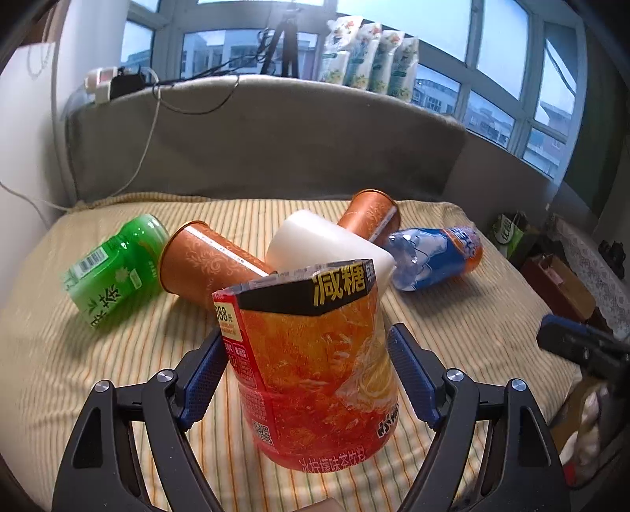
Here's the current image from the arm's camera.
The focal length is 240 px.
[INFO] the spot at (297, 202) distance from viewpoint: 37.7 centimeters
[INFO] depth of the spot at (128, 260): 17.0 centimeters
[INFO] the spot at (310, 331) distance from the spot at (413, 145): 47.4 centimeters
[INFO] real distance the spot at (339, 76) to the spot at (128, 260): 56.6 centimeters
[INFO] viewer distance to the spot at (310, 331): 8.2 centimeters
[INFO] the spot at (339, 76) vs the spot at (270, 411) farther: the spot at (339, 76)
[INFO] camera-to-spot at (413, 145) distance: 42.0 centimeters
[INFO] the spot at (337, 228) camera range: 20.7 centimeters
